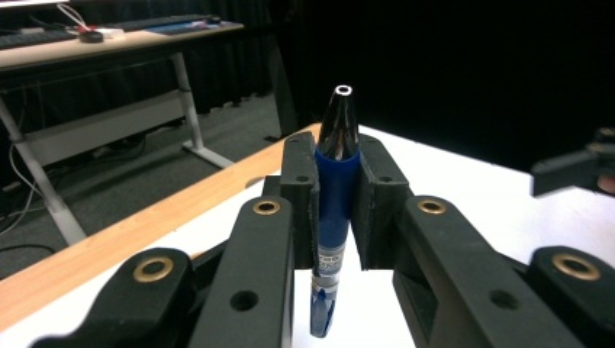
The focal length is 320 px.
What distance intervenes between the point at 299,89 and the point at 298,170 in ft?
4.572

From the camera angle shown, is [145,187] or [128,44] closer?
[128,44]

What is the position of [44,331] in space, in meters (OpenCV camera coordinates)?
(-0.234, 0.140, 0.279)

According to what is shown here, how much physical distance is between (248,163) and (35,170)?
1290mm

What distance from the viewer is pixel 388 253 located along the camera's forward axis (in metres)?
0.089

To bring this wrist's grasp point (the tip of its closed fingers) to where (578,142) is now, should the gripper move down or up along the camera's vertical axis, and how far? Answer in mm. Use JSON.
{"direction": "up", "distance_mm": 75}

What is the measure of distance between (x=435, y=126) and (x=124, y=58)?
0.985 metres

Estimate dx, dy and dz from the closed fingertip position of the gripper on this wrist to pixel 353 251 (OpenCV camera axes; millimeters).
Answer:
(41, 83, 237)

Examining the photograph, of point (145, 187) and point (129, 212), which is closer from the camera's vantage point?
point (129, 212)

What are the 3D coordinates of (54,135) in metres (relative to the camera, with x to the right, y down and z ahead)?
(-1.114, -0.172, 1.375)

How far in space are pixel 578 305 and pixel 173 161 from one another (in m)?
1.962

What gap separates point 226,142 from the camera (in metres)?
2.011

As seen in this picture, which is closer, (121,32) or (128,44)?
(128,44)

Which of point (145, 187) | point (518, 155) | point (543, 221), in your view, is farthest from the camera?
point (145, 187)

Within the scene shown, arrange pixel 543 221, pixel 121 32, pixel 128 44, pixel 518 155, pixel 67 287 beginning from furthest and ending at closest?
pixel 121 32 > pixel 128 44 > pixel 518 155 > pixel 543 221 > pixel 67 287

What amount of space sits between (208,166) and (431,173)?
149.7cm

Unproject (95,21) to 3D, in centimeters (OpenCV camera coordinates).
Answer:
(-109.1, -79.1, 160.6)

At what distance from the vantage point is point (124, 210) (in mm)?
1456

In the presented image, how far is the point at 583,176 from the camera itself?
21.7cm

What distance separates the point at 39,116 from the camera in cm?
151.6

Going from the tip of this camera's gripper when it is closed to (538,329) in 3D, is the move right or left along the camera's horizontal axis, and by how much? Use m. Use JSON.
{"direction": "right", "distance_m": 0.024}

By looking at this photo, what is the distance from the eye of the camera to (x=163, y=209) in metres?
0.450

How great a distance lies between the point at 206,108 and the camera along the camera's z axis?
2.360 meters

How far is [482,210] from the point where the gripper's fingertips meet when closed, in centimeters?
35.8

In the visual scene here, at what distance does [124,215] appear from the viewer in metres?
1.431

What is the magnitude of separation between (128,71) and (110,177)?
2.091 ft

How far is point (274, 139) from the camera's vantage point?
203.0 centimetres
